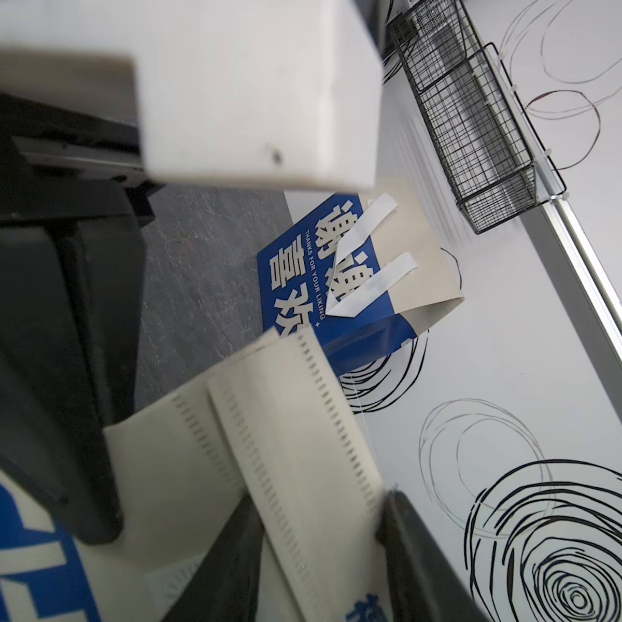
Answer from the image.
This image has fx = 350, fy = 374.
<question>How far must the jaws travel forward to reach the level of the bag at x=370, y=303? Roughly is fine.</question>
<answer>309 millimetres more.</answer>
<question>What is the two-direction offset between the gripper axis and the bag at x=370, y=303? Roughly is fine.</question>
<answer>Move 51 millimetres right and 90 millimetres down.</answer>
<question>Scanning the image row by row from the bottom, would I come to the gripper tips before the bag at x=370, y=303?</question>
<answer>Yes.</answer>
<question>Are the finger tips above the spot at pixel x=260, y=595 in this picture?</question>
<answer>Yes.</answer>
